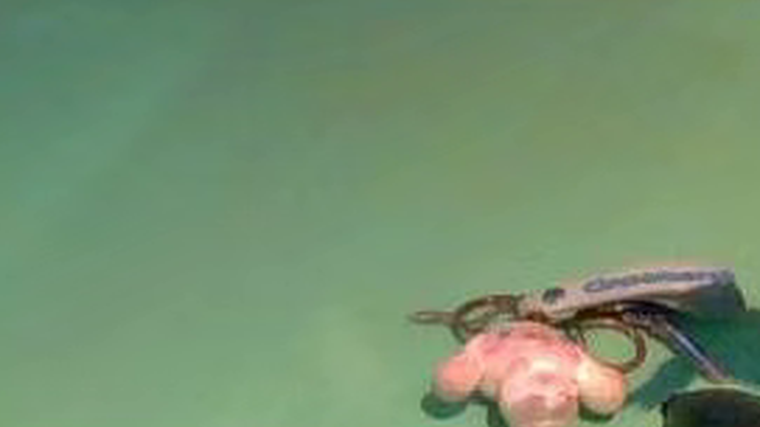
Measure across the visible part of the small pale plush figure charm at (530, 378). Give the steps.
Real size ≈ 4.6 cm
Opposite edges: (461, 347), (609, 415)
Size in pixels = √((609 - 461)² + (415 - 347)²) = 163 px
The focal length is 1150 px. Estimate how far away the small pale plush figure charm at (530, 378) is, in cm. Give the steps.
Distance = focal length × real size / size in pixels = 1150 × 4.6 / 163 = 32.5 cm
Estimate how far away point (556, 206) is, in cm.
39.9
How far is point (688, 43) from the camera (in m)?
0.462
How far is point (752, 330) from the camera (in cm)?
34.9
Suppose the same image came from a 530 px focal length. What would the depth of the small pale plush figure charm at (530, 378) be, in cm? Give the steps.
Distance = focal length × real size / size in pixels = 530 × 4.6 / 163 = 15.0 cm
